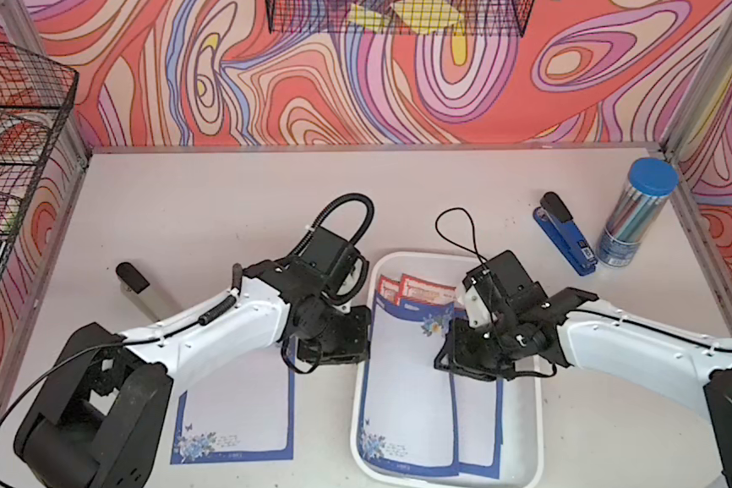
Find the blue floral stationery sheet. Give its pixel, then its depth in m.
(230, 413), 0.896 m
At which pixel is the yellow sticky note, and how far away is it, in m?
(424, 12), 0.926 m
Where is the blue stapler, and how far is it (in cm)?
(573, 242), 104.7 cm
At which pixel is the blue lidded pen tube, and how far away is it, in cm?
(651, 179), 92.6 cm
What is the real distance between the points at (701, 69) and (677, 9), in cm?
14.1
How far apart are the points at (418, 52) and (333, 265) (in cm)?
53.8
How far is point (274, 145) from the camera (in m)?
1.27
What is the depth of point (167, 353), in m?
0.50
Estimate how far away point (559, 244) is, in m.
1.07
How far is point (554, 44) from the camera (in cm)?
110.2
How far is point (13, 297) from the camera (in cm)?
104.1
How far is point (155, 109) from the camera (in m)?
1.20
